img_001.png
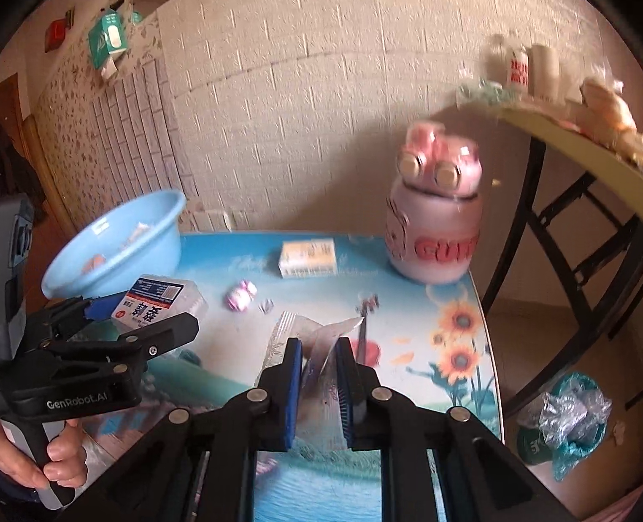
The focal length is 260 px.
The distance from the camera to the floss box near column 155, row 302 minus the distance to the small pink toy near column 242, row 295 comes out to -4.3 inches.
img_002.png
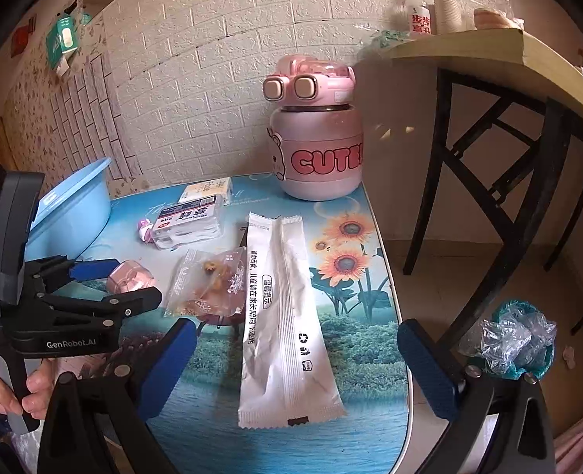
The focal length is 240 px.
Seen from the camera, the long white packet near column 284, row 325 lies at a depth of 5.1 inches.
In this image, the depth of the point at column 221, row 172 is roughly 31.4 inches.
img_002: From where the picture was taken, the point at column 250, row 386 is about 4.1 inches away.
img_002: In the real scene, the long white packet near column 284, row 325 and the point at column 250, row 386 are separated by 1.6 inches, point to point.
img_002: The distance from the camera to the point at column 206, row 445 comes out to 3.4 inches.
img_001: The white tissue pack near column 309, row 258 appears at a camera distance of 11.3 inches.
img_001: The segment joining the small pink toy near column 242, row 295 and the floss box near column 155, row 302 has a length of 4.4 inches.
